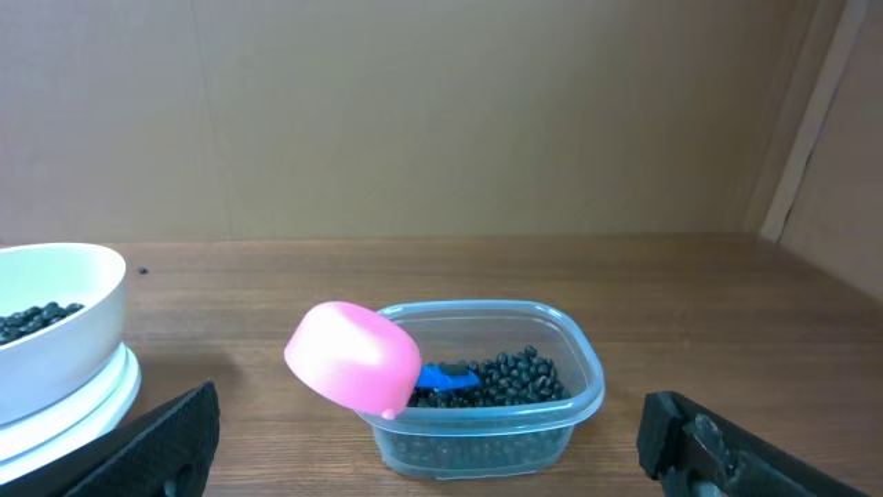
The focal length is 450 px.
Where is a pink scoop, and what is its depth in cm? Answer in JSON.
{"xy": [351, 352], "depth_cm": 21.8}
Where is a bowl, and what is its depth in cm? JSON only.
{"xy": [62, 274], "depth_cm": 36.8}
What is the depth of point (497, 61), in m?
0.549
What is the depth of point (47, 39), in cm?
51.1
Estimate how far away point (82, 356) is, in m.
0.288
